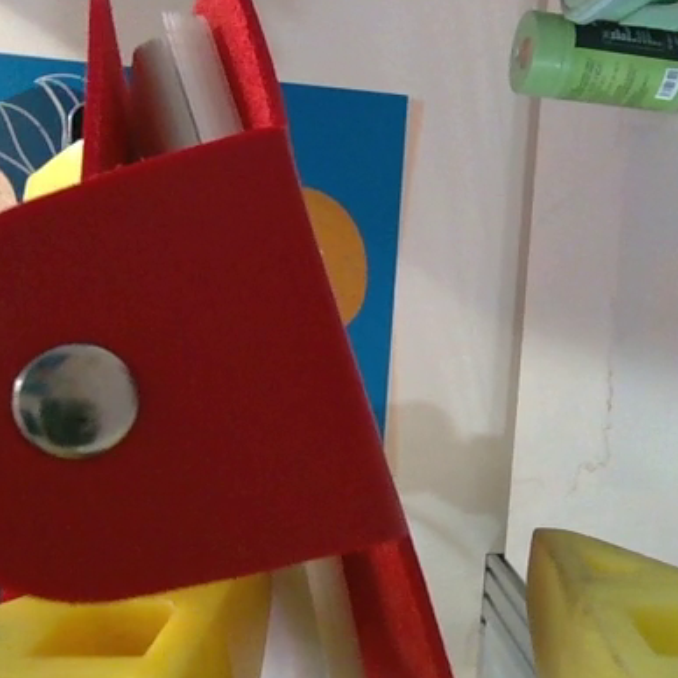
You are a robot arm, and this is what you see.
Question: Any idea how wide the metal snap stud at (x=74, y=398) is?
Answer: Roughly 0.4 inches.

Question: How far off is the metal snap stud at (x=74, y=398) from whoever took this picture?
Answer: Looks like 2.3 inches.

